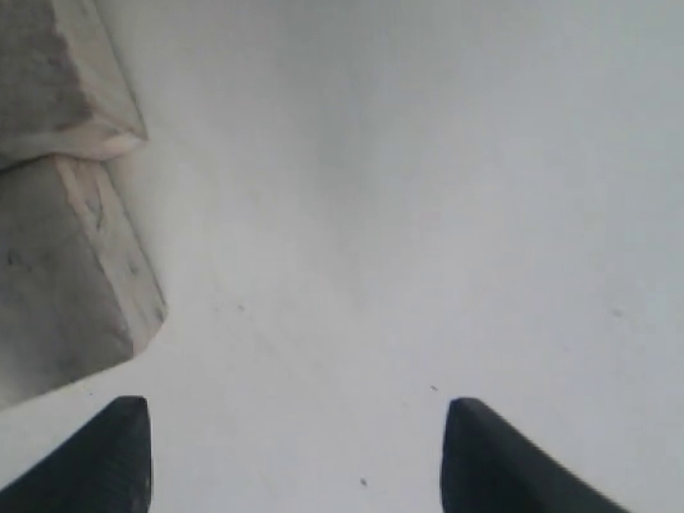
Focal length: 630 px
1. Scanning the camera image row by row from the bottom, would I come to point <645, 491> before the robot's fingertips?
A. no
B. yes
B
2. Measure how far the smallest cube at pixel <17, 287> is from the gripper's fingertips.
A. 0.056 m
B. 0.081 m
A
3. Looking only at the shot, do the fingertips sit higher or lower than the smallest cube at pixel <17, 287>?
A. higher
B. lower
B
